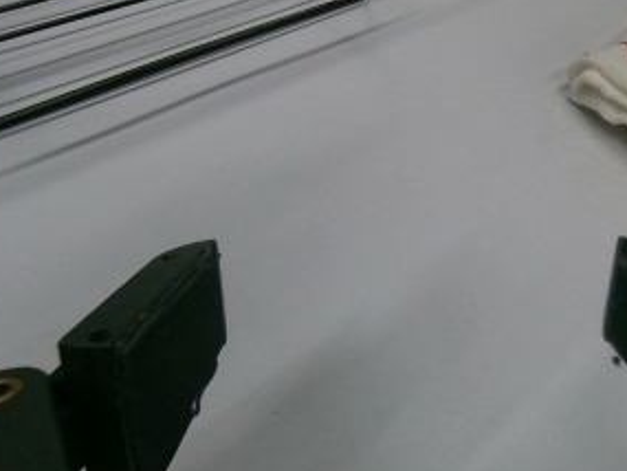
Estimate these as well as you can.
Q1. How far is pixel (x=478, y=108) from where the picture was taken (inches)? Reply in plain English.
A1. Pixel (x=478, y=108) appears at a camera distance of 8.1in.

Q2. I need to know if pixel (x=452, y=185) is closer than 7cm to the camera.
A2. no

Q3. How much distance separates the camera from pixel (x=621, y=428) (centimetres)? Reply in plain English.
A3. The range from the camera to pixel (x=621, y=428) is 12.6cm.

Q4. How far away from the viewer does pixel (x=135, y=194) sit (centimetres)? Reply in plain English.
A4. Measured from the camera, pixel (x=135, y=194) is 18.0cm away.

